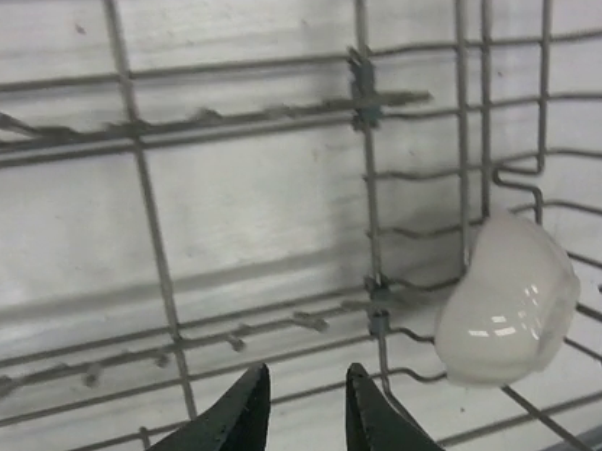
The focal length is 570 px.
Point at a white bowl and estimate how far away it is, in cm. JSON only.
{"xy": [507, 305], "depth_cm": 25.9}
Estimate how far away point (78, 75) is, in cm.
25.8
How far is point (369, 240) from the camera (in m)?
0.336
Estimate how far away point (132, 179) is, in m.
0.279
